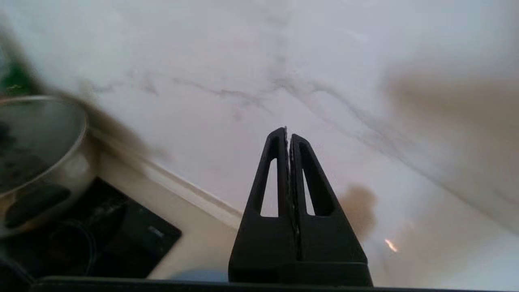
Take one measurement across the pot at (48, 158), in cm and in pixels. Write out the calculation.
True span ≈ 23.2 cm
Edge pixels: (48, 96), (48, 222)
Span in the image = 222 − 96 = 126 px
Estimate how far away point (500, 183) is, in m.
0.209
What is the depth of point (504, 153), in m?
0.193
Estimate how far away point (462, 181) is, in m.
0.223
